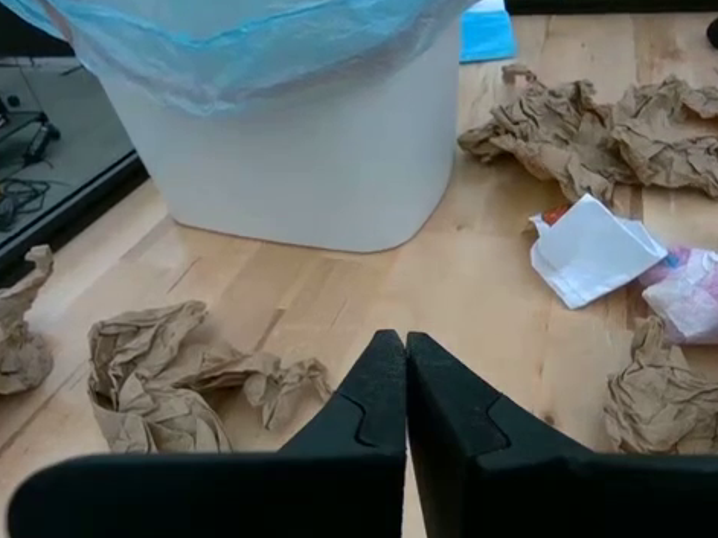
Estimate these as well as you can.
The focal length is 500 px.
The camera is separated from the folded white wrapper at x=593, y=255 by 0.242 m.
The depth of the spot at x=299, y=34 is 0.198 m.
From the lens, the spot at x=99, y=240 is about 0.351 m away.
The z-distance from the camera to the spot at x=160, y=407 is 0.211 m.
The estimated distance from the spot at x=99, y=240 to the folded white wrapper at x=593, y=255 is 0.320 m.
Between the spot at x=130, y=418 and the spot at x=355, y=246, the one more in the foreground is the spot at x=130, y=418.
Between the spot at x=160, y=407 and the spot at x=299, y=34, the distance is 0.166 m.
